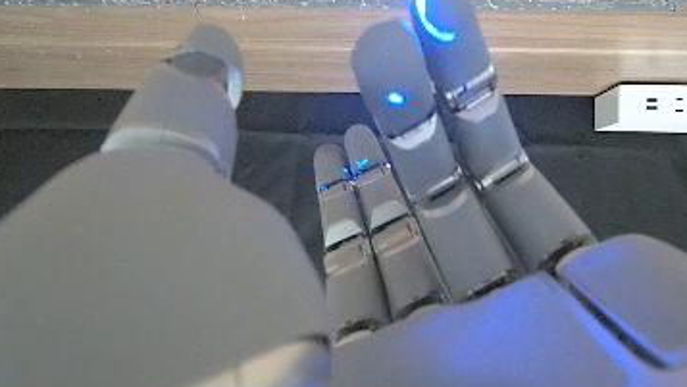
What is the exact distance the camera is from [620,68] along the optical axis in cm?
43.0

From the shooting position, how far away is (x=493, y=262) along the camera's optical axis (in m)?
0.102

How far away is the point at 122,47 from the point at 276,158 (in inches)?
8.52

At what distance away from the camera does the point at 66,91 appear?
63.8cm

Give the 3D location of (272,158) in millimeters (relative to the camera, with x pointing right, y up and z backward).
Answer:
(-92, 43, -616)

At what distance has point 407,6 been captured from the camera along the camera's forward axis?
32.8 centimetres

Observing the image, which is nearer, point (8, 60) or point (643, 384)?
point (643, 384)

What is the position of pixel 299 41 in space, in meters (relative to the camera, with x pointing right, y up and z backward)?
(-0.037, 0.128, -0.412)

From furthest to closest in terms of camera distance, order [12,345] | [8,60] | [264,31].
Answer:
[8,60] → [264,31] → [12,345]

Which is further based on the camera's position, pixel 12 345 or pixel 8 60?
pixel 8 60

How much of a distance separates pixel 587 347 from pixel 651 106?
1.811 feet

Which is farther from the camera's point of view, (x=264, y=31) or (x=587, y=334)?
(x=264, y=31)

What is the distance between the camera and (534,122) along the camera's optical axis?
55.9 centimetres

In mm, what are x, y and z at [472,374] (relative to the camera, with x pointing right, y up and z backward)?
(20, -26, -64)

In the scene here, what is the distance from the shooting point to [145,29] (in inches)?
16.01

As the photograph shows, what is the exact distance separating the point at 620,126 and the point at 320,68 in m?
0.375

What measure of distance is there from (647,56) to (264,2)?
36.8cm

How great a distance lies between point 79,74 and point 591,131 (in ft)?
2.081

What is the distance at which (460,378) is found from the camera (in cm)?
6.5

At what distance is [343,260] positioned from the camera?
13.6cm

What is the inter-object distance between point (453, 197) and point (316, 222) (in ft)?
1.625

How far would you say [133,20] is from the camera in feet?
1.269

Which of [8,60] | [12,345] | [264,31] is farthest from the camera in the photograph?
[8,60]
